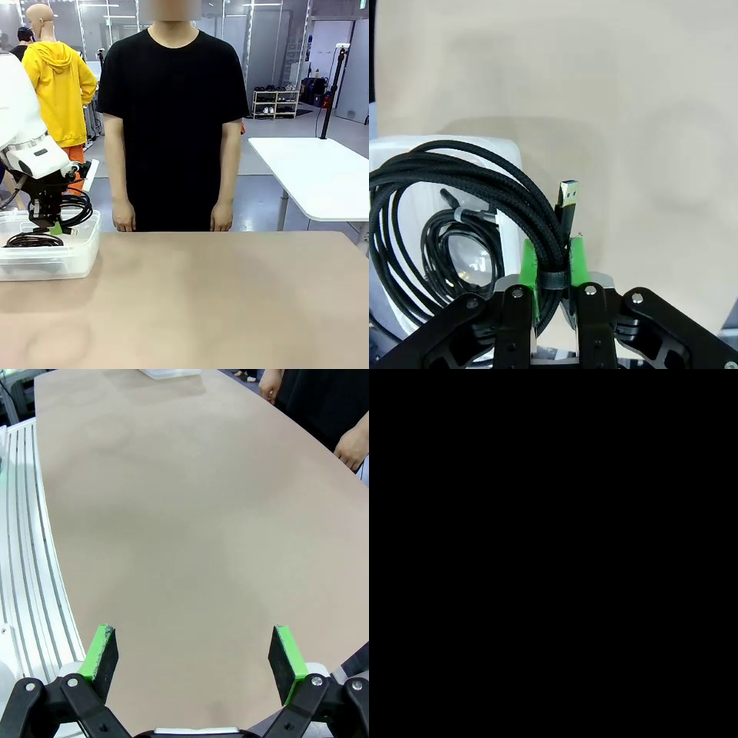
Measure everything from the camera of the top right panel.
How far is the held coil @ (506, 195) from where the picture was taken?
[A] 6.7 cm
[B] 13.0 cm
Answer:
[B]
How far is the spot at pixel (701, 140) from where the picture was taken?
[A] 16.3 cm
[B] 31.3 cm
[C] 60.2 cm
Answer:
[B]
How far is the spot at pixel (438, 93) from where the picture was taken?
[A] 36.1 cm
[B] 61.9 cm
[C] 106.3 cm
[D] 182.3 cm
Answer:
[A]
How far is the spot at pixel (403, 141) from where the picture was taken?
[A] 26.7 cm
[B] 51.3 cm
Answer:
[A]
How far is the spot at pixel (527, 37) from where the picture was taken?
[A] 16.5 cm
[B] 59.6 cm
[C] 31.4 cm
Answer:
[C]
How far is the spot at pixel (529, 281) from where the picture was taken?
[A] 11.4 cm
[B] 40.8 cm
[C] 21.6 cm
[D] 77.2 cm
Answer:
[A]
